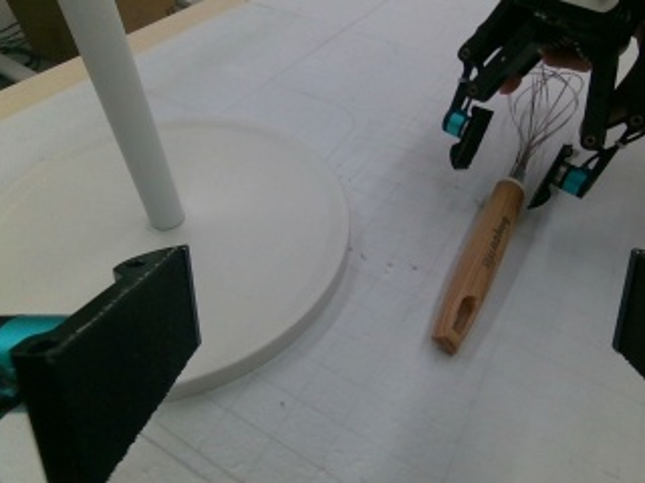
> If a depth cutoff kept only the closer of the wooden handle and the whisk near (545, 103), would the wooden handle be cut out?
no
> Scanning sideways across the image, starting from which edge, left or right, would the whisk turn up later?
left
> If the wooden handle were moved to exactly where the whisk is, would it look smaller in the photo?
yes
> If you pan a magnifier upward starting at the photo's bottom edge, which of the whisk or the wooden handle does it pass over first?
the wooden handle
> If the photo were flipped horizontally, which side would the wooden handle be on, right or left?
left
